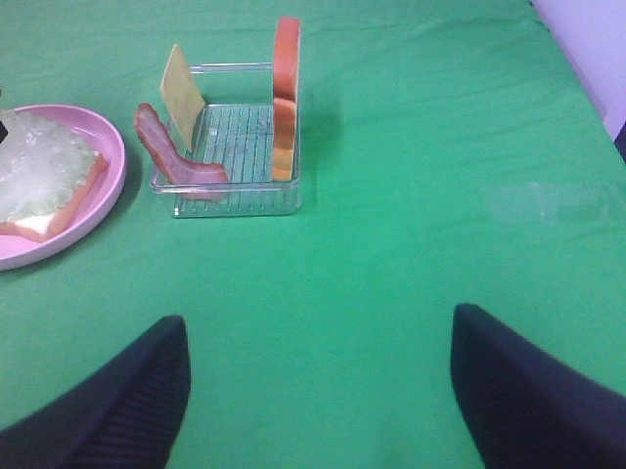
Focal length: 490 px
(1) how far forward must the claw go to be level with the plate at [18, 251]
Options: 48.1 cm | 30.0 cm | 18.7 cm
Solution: 30.0 cm
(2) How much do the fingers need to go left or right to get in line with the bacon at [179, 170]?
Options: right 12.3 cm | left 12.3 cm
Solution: left 12.3 cm
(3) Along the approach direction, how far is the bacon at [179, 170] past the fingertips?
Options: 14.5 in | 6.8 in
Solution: 14.5 in
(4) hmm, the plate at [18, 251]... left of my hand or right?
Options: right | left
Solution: left
